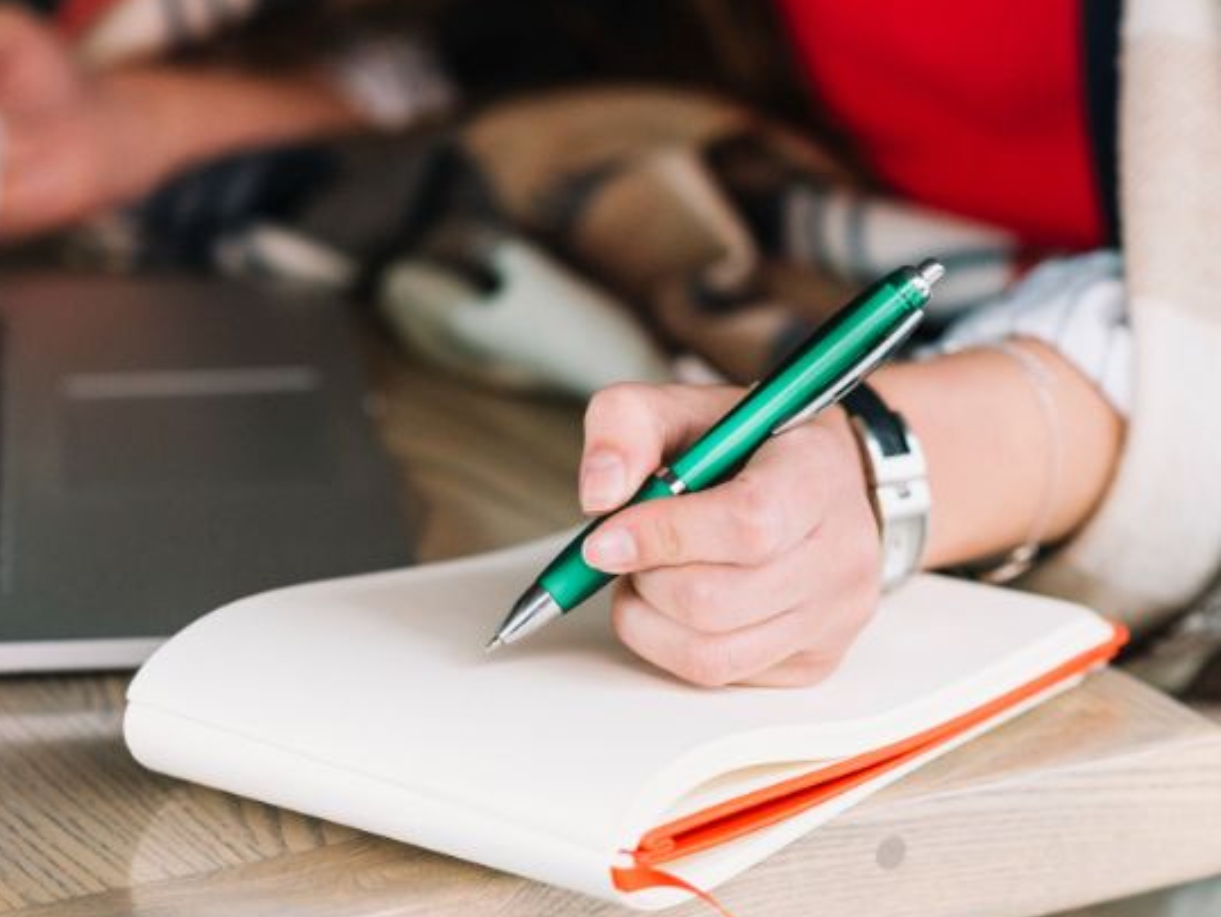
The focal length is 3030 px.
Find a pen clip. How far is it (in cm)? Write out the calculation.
Position in the image: (856, 371)
Endpoints: (775, 432), (922, 314)
Span in pixels = √((922 - 775)² + (432 - 314)²) = 189 px
Real span ≈ 4.2 cm
Depth = focal length · real span / span in pixels = 3030 · 4.2 / 189 = 67.3 cm
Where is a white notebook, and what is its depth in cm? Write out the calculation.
Position in the image: (575, 718)
Endpoints: (125, 725), (1120, 643)
Span in pixels = √((1120 - 125)² + (725 - 643)²) = 998 px
Real span ≈ 22.1 cm
Depth = focal length · real span / span in pixels = 3030 · 22.1 / 998 = 67.1 cm
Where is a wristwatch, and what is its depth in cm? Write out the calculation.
Position in the image: (893, 482)
Endpoints: (865, 384), (911, 573)
Span in pixels = √((911 - 865)² + (573 - 384)²) = 195 px
Real span ≈ 4.6 cm
Depth = focal length · real span / span in pixels = 3030 · 4.6 / 195 = 71.5 cm
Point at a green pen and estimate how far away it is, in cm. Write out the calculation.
Position in the image: (745, 427)
Endpoints: (486, 645), (940, 268)
Span in pixels = √((940 - 486)² + (645 - 268)²) = 590 px
Real span ≈ 13.1 cm
Depth = focal length · real span / span in pixels = 3030 · 13.1 / 590 = 67.3 cm
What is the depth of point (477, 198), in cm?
100.6
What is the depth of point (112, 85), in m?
1.118
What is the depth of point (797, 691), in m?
0.689
